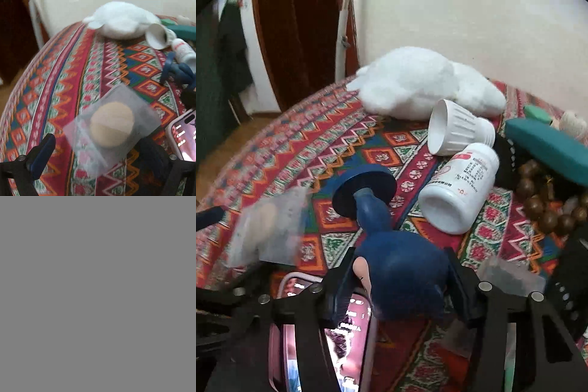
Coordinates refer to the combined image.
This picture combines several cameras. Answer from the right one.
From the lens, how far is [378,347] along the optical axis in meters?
0.086

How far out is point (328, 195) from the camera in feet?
0.536

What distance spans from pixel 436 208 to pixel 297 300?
9.9 centimetres

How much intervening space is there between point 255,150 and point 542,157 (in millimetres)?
393

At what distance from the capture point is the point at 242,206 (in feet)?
0.549

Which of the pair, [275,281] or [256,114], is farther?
[256,114]

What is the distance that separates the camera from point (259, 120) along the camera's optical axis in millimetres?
1552

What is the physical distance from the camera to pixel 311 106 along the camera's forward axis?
0.315m

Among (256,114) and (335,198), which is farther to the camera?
(256,114)

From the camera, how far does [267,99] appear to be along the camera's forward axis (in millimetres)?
1244

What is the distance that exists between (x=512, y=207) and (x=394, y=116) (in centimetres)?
16.2

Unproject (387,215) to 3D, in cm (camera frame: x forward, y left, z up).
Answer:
(11.3, 0.3, -1.2)

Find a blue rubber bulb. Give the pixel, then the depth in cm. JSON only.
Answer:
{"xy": [401, 280], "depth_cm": 7.5}

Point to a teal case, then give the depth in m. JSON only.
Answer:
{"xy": [555, 150], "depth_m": 0.119}

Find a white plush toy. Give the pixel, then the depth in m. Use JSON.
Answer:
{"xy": [423, 82], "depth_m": 0.179}

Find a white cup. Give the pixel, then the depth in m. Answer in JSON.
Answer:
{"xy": [457, 130], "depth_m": 0.150}

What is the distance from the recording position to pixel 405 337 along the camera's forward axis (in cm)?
8.9

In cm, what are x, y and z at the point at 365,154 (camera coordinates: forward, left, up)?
(19.4, 2.9, 4.4)

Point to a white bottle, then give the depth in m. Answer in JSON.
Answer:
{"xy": [461, 192], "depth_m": 0.108}

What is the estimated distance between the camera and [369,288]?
0.264 ft

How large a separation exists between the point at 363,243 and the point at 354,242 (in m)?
0.040

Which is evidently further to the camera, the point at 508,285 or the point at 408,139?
the point at 408,139
